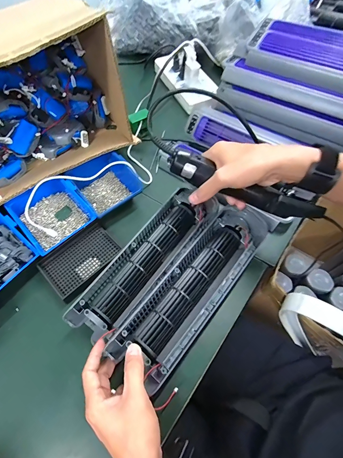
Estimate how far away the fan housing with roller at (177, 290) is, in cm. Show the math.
Opposite edges: (260, 212), (146, 364)
Actual span: about 29.2 cm
Span in the image = sqrt((260 - 146)^2 + (364 - 212)^2) = 190 px
Focal length: about 260 px
Depth = focal length * actual span / span in the image = 260 * 29.2 / 190 = 40.0 cm
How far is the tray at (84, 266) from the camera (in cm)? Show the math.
Opposite edges: (49, 284), (109, 235)
Actual span: about 13.9 cm
Span in the image = sqrt((109 - 49)^2 + (284 - 235)^2) = 77 px
Depth = focal length * actual span / span in the image = 260 * 13.9 / 77 = 46.9 cm
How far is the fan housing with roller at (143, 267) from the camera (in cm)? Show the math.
Opposite edges: (217, 201), (90, 341)
Actual span: about 31.4 cm
Span in the image = sqrt((217 - 90)^2 + (341 - 201)^2) = 189 px
Depth = focal length * actual span / span in the image = 260 * 31.4 / 189 = 43.2 cm
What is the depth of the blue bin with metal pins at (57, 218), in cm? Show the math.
Opposite edges: (17, 224), (72, 185)
Actual span: about 12.7 cm
Span in the image = sqrt((72 - 17)^2 + (224 - 185)^2) = 67 px
Depth = focal length * actual span / span in the image = 260 * 12.7 / 67 = 49.3 cm
